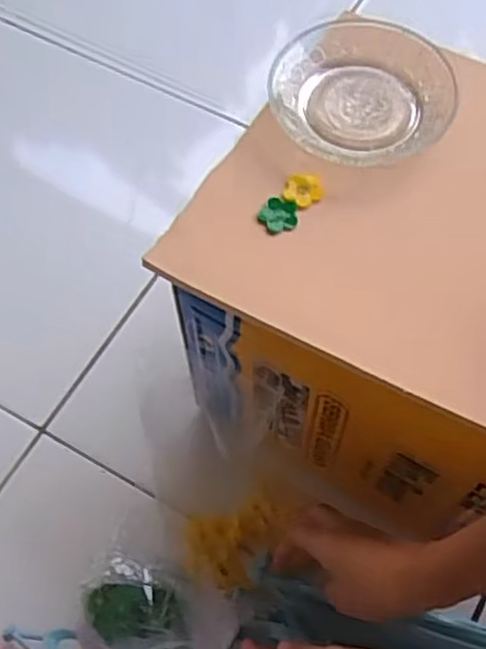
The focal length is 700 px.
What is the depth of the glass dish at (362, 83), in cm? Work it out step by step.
Opposite edges: (267, 91), (457, 91)
True size ≈ 12.0 cm
Size in pixels = 457 − 267 = 190 px
Distance from the camera = focal length × true size ÷ size in pixels = 700 × 12.0 ÷ 190 = 44.2 cm
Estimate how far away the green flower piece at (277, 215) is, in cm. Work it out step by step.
Opposite edges: (256, 215), (298, 215)
True size ≈ 2.4 cm
Size in pixels = 298 − 256 = 42 px
Distance from the camera = focal length × true size ÷ size in pixels = 700 × 2.4 ÷ 42 = 40.0 cm
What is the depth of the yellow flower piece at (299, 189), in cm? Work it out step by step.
Opposite edges: (280, 193), (323, 193)
True size ≈ 2.6 cm
Size in pixels = 323 − 280 = 43 px
Distance from the camera = focal length × true size ÷ size in pixels = 700 × 2.6 ÷ 43 = 42.3 cm
